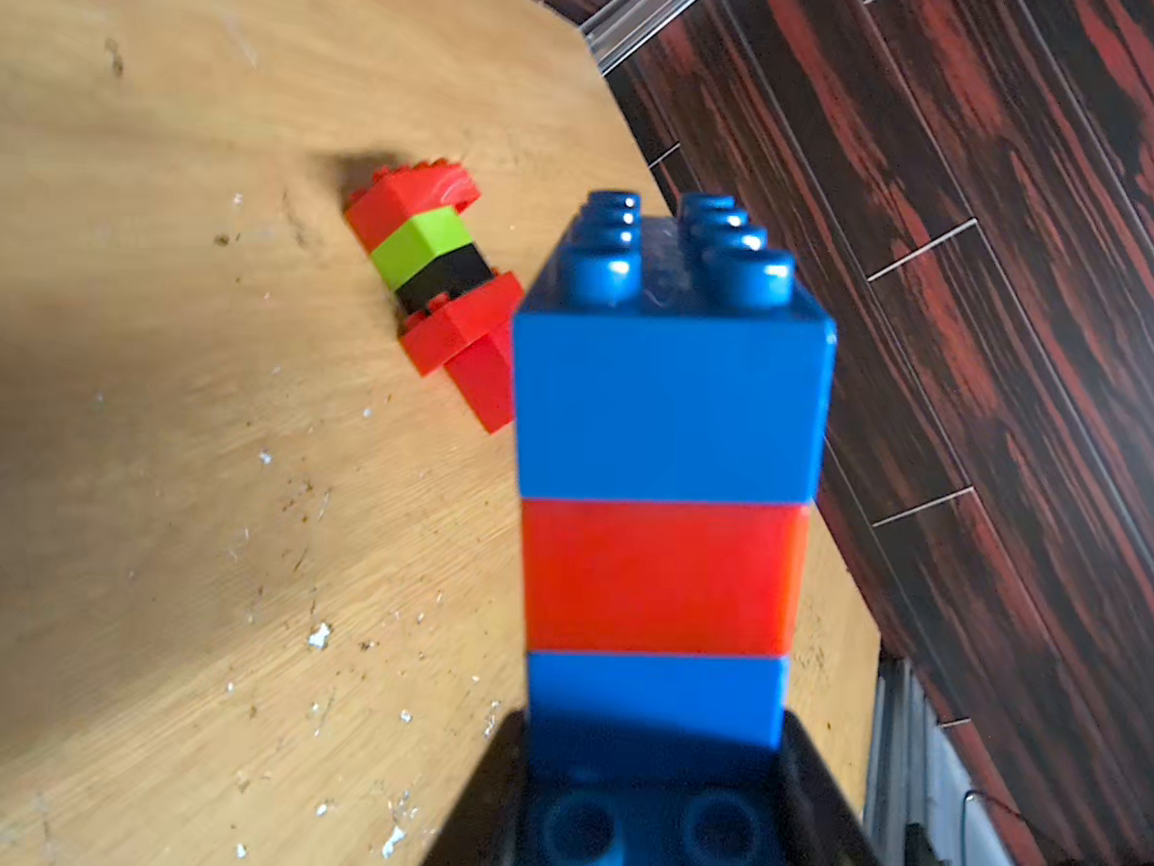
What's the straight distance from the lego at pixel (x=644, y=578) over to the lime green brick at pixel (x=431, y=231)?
253 mm.
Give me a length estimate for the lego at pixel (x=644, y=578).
32 mm.
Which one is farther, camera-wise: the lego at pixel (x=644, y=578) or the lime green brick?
The lime green brick.
